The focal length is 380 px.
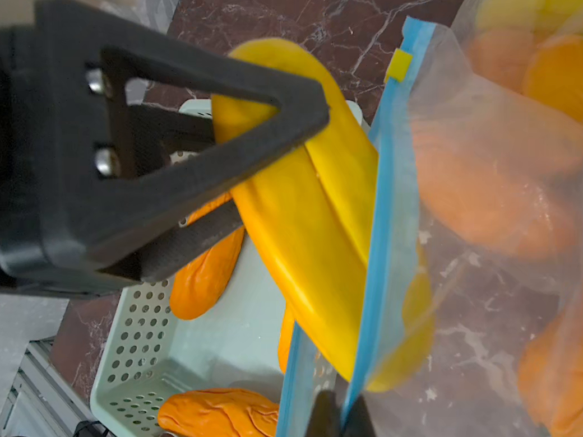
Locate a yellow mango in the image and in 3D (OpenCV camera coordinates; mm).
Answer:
[311, 226], at (8, 2, 132)

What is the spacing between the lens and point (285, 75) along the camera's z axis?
131 millimetres

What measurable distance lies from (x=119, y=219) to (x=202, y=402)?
0.34 m

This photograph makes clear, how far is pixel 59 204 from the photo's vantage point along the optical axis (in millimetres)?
99

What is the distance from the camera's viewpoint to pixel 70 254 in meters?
0.10

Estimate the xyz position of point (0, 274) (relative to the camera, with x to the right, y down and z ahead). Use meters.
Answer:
(-0.072, 0.012, 0.106)

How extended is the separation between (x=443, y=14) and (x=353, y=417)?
1.341 feet

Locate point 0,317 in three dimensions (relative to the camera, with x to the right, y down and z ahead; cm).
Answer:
(-46.3, 14.6, 68.8)

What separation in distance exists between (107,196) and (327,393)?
72 millimetres

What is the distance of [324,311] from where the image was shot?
12.9 centimetres

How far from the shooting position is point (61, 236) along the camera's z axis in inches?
3.83

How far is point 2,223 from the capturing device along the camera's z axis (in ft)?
0.33

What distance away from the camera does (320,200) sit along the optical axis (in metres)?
0.13

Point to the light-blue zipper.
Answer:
(385, 212)

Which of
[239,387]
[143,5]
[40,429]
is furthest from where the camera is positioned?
[143,5]

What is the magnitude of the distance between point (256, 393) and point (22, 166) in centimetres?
37.0

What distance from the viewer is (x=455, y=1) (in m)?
0.37

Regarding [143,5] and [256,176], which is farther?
[143,5]

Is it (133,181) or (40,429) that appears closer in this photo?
(133,181)

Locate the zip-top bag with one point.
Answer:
(479, 317)
